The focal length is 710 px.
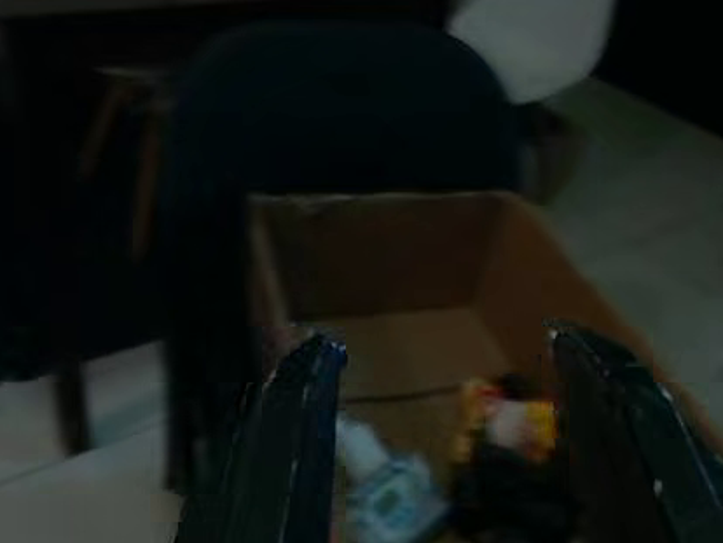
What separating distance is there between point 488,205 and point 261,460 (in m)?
0.769

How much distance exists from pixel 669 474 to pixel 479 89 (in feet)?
2.568

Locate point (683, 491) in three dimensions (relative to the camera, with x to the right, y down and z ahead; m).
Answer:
(0.033, 0.023, 0.073)

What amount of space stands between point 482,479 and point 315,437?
0.597 metres

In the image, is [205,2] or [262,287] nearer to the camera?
[262,287]

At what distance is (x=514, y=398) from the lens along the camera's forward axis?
2.513 ft

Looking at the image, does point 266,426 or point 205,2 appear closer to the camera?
point 266,426

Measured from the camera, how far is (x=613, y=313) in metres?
0.676

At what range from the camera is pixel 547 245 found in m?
0.771

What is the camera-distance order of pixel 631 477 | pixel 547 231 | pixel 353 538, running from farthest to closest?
pixel 547 231, pixel 353 538, pixel 631 477

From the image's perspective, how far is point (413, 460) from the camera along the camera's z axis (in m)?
0.693

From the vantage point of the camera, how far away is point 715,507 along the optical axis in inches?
2.79

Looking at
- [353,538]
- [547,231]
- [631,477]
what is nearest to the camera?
[631,477]

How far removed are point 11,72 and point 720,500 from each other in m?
0.877

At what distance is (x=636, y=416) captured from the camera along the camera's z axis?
0.270ft

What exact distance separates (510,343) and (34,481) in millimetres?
762

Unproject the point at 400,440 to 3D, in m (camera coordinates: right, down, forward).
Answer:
(0.041, 0.173, 0.730)

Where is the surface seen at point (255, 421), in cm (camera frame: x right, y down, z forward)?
(-1.3, 1.8, 8.7)

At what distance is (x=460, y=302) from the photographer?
2.970 feet

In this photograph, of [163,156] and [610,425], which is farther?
[163,156]

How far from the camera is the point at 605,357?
95mm

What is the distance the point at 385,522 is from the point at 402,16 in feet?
2.421

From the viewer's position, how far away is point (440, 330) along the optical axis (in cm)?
86.7
